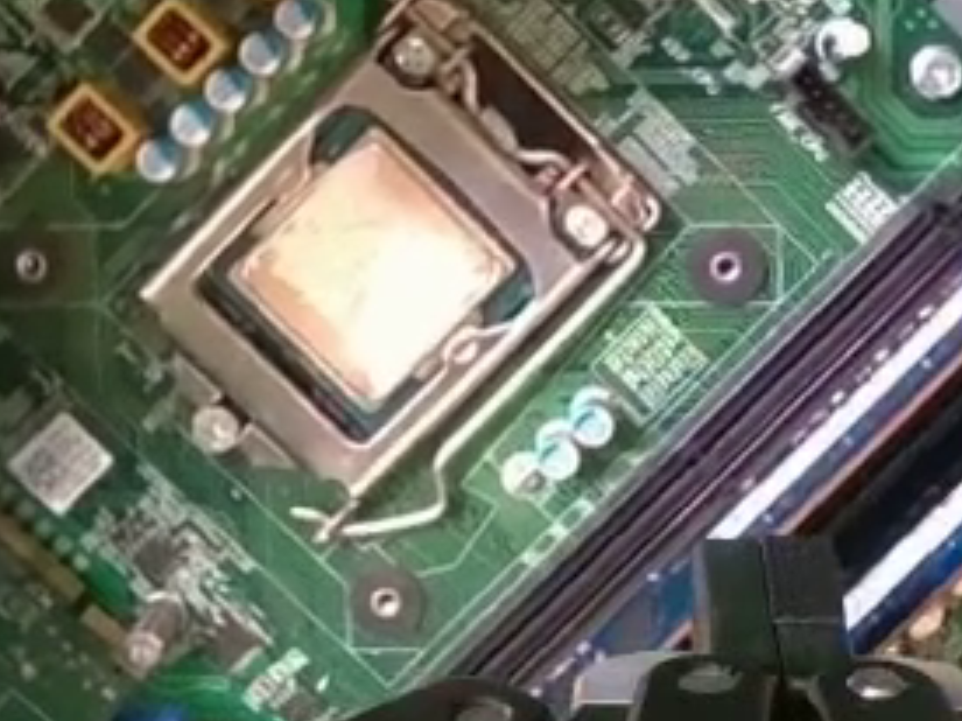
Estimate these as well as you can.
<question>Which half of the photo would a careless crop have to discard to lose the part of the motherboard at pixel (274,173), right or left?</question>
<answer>left</answer>
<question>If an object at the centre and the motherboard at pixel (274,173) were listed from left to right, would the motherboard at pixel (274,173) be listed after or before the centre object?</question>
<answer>before</answer>
